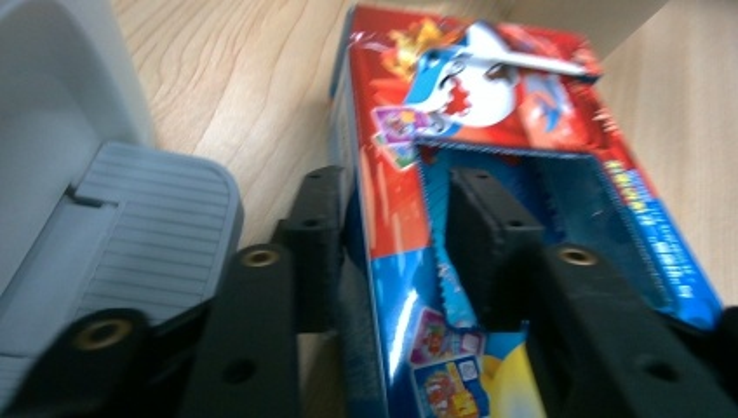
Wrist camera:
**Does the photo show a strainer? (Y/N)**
N

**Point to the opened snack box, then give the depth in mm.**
(394, 206), 89 mm

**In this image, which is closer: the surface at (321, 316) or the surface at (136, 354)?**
The surface at (136, 354).

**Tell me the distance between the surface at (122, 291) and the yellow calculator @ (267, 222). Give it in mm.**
There isn't a yellow calculator in this view.

